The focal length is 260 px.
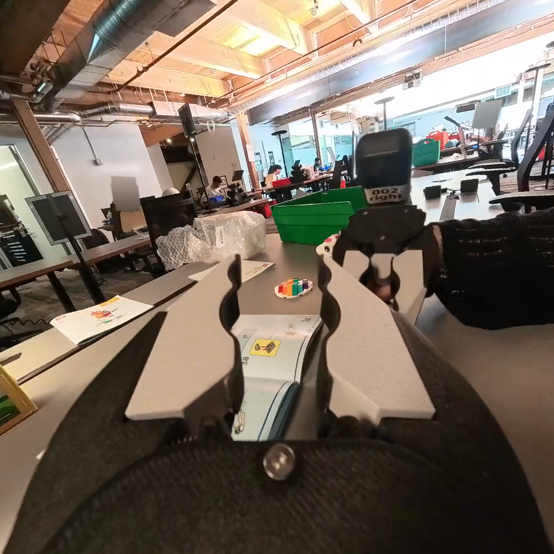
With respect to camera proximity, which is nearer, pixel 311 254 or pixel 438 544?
pixel 438 544

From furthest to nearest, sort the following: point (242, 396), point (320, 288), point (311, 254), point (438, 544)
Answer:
point (311, 254) → point (320, 288) → point (242, 396) → point (438, 544)

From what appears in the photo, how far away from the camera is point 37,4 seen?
264.9 cm

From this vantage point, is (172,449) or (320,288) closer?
(172,449)

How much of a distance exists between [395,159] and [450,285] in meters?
0.160

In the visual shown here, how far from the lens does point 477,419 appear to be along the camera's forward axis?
0.195 ft

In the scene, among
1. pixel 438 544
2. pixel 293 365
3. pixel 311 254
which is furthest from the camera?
pixel 311 254

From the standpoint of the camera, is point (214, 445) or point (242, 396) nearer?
point (214, 445)

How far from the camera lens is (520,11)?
3962 mm

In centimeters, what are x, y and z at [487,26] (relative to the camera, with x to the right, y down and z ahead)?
(334.7, -398.8, 419.6)

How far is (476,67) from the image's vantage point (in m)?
4.741

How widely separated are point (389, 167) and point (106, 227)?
461.3 centimetres

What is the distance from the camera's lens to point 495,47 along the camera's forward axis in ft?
14.803

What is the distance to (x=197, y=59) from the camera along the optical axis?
15.527 feet

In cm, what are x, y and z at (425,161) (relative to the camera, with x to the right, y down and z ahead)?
(196.1, -153.5, 346.9)

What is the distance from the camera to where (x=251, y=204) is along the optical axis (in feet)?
11.690

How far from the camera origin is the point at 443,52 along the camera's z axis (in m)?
4.600

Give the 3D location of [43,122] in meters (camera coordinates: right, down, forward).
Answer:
(-3.680, -2.427, 4.242)

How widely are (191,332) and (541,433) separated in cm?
21.9

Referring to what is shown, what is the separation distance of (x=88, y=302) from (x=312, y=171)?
4.098 metres

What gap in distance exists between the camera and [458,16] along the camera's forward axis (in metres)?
4.173

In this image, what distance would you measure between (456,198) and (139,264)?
171.84 inches

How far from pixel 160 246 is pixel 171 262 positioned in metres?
0.047
